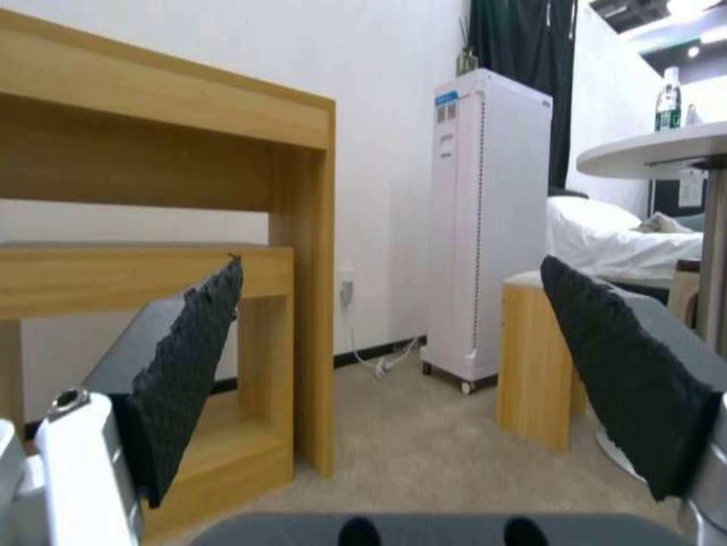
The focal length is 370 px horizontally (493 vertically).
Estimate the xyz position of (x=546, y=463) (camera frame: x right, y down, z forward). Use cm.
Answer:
(50.1, 39.9, 101.1)

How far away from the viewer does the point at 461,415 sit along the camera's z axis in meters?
1.26

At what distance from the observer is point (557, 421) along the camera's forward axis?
3.403ft

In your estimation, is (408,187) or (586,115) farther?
(586,115)

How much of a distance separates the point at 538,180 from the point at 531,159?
2.99 inches

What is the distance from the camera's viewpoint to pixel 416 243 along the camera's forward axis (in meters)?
1.94

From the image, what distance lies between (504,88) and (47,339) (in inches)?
62.55

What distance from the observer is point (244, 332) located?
110.5 centimetres

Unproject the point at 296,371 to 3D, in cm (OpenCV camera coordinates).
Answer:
(-19.1, 20.8, 101.9)

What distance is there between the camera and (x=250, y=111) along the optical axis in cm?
76.9

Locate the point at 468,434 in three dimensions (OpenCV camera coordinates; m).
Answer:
(0.323, 0.383, 1.149)

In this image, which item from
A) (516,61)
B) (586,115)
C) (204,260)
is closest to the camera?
(204,260)

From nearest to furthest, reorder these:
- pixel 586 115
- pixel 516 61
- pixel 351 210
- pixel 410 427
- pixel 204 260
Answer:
pixel 204 260 < pixel 410 427 < pixel 351 210 < pixel 516 61 < pixel 586 115

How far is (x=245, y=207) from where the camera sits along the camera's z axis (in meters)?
1.13

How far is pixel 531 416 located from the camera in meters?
1.09

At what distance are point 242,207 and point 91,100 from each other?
0.51m

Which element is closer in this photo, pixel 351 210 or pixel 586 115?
pixel 351 210

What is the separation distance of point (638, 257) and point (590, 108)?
170.8cm

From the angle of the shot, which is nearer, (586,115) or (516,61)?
(516,61)

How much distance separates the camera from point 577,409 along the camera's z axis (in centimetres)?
123.8

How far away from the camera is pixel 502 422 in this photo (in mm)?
1158

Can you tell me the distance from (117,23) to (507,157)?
1.33m

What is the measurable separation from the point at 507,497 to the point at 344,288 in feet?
3.24
